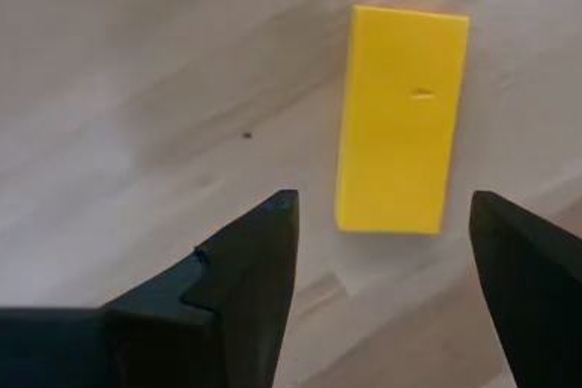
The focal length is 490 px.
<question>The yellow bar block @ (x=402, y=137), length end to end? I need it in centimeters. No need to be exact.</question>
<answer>That's around 6 cm.</answer>
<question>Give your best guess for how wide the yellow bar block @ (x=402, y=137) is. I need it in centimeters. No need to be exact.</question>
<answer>I'd put it at 3 cm.</answer>
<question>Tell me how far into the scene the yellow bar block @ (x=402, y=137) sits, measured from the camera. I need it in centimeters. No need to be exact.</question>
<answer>Estimated at 13 cm.</answer>
